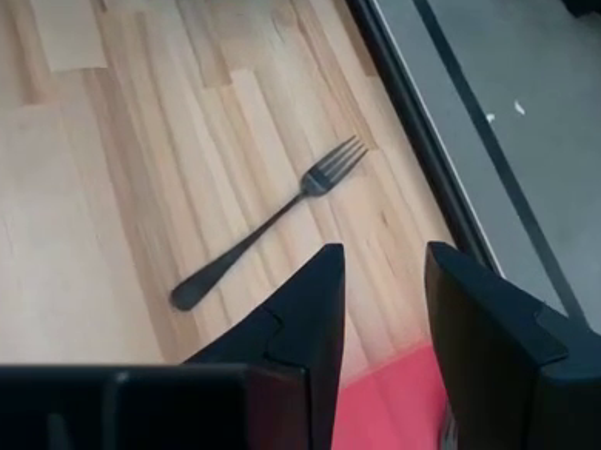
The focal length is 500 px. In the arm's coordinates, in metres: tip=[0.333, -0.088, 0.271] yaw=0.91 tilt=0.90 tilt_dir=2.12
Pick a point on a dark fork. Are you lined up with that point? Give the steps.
Dark fork: at (332, 170)
Spot straight below the gripper: (194, 371)
Gap right in the picture ~ 0.098 m
Gap up in the picture ~ 0.172 m
Picture right, in the arm's axes = (cos(yaw), sin(yaw)) = (cos(0.91), sin(0.91)) = (0.614, 0.790)
Picture up, in the arm's axes = (-sin(yaw), cos(yaw)) = (-0.790, 0.614)
Move = gap right * picture right + gap up * picture up = 0.098 * (0.614, 0.790) + 0.172 * (-0.790, 0.614) = (-0.076, 0.183) m
New position = tip + move = (0.333, -0.088) + (-0.076, 0.183) = (0.257, 0.095) m
Distance to move = sqrt((-0.076)**2 + 0.183**2) = 0.198 m
Lined up (within 0.02 m)? 0.198 >= 0.02, so no
